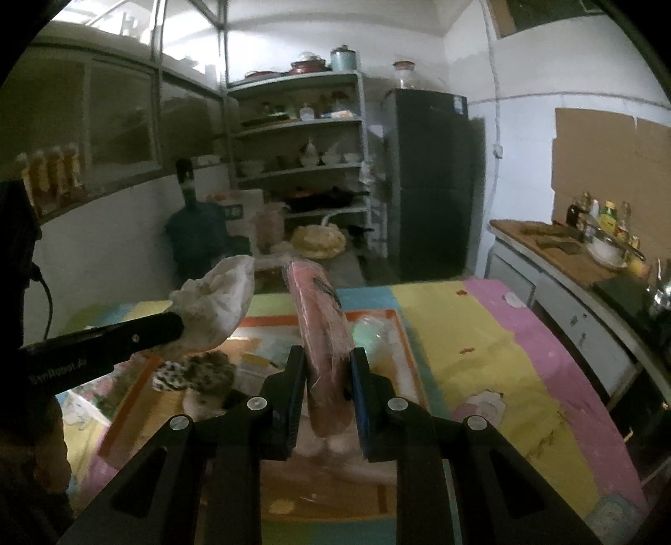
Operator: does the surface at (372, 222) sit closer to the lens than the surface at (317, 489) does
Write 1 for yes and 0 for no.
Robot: 0
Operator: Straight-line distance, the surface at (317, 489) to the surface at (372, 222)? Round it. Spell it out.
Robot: Two hundred twelve centimetres
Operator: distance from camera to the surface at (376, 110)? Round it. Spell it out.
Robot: One hundred seventy-nine centimetres
